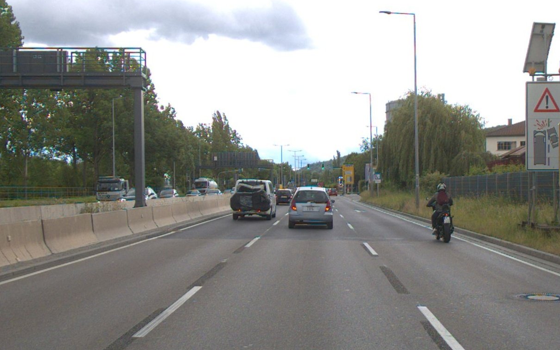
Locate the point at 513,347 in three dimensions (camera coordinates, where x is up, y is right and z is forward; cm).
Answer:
(-163, 230, 721)

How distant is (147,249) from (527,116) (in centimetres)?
1119

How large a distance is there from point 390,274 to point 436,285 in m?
1.56

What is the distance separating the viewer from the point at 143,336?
7.89m

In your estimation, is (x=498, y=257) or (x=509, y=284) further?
(x=498, y=257)

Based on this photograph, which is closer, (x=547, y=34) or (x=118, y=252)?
(x=118, y=252)

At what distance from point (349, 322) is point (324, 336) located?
861 millimetres

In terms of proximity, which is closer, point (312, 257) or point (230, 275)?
point (230, 275)

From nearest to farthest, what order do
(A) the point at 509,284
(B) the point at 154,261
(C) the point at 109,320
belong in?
(C) the point at 109,320
(A) the point at 509,284
(B) the point at 154,261

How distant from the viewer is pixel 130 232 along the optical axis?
2308 centimetres

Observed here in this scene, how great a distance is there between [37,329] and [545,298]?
6.84 metres

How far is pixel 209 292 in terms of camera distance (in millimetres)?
11317

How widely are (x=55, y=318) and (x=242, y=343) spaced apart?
107 inches

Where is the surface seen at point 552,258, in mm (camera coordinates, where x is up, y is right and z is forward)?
(-1786, 6109, 16338)

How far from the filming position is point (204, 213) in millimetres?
38164

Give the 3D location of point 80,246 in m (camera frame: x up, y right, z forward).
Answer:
(-1.63, -4.71, 18.23)

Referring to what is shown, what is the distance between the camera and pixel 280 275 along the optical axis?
43.9 feet

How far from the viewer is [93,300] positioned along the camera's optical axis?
1056 centimetres

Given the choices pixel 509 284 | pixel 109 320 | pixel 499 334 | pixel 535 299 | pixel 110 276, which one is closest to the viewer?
pixel 499 334

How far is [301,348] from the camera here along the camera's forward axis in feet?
23.5

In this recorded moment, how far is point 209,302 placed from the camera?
1030 cm

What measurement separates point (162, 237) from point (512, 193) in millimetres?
19415

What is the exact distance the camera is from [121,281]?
41.2 feet
